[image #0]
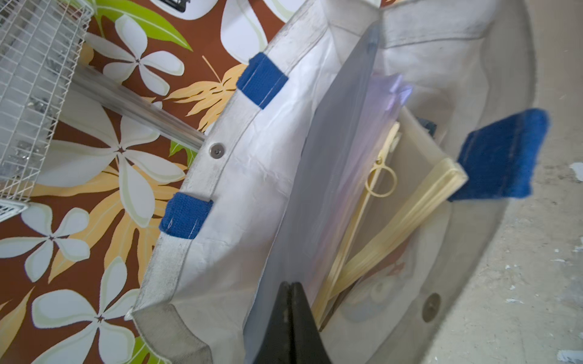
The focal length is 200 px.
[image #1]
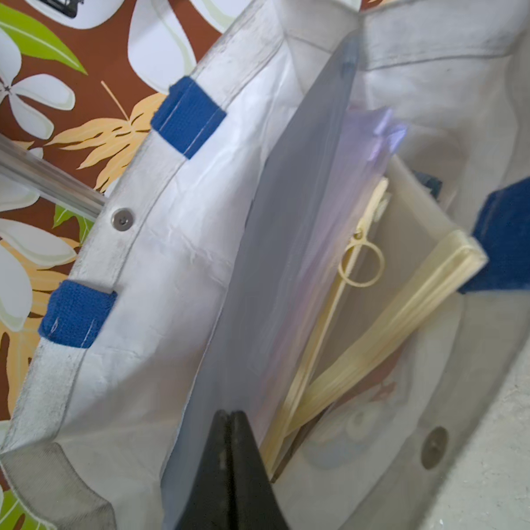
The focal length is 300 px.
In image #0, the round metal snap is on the right.
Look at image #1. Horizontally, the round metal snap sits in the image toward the right.
